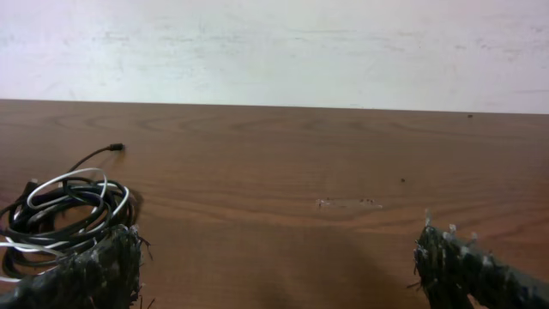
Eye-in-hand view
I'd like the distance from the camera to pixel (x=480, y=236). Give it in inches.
Approx. 11.9 in
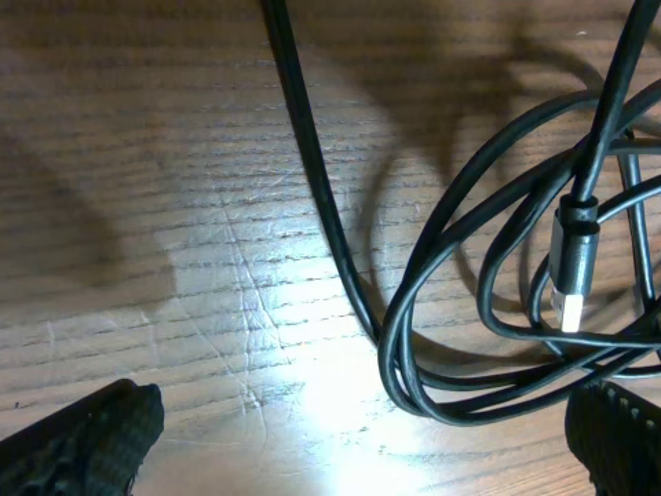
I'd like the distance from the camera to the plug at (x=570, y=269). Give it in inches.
Approx. 3.8 in
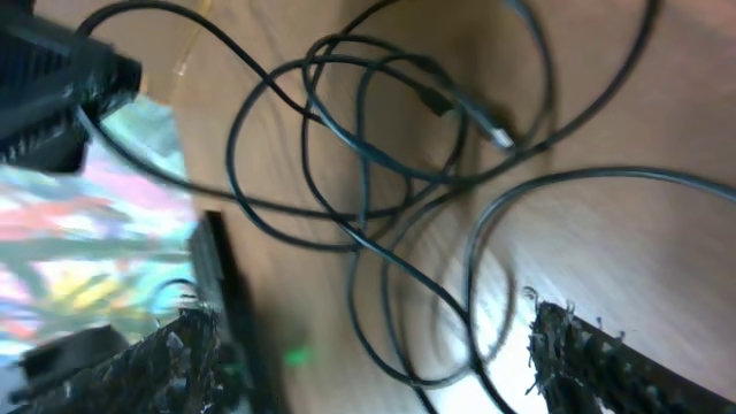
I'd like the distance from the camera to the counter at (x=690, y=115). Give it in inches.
Approx. 6.5 in
